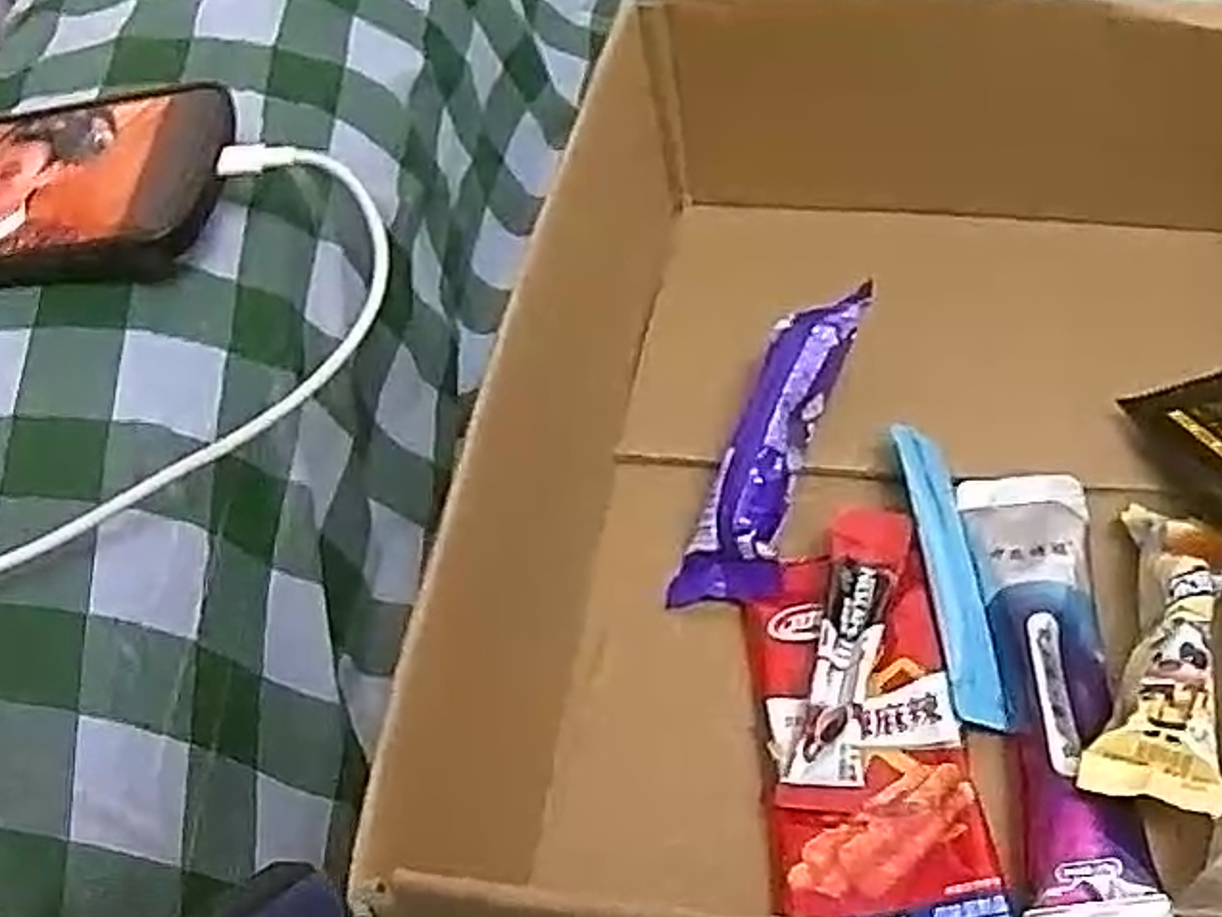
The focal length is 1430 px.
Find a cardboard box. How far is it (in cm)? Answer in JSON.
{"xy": [1086, 198], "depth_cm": 52.7}
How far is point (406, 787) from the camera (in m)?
0.307
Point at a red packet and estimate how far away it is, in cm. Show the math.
Location: (882, 831)
Edge pixels: (767, 757), (962, 736)
Apparent size = sqrt((962 - 767)^2 + (757 - 736)^2) = 196 px
True size ≈ 5.4 cm
Depth = focal length * true size / apparent size = 1430 * 5.4 / 196 = 39.4 cm
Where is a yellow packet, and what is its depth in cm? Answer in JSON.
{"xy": [1161, 744], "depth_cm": 36.5}
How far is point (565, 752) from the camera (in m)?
0.411
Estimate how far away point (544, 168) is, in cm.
61.7
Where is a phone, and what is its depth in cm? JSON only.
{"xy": [104, 189], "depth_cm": 37.0}
